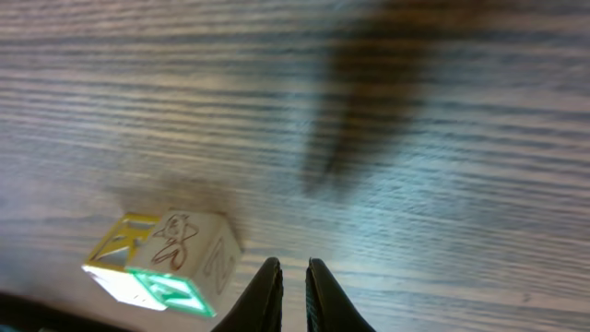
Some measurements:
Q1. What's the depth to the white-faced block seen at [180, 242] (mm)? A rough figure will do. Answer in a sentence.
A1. The camera is separated from the white-faced block seen at [180, 242] by 118 mm.

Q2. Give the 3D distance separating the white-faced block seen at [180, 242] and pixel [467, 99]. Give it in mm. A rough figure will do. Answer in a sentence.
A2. Taking depth into account, the white-faced block seen at [180, 242] and pixel [467, 99] are 108 mm apart.

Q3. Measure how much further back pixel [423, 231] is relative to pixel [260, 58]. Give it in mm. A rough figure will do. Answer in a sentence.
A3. The distance from the camera to pixel [423, 231] minus the distance to pixel [260, 58] comes out to 25 mm.

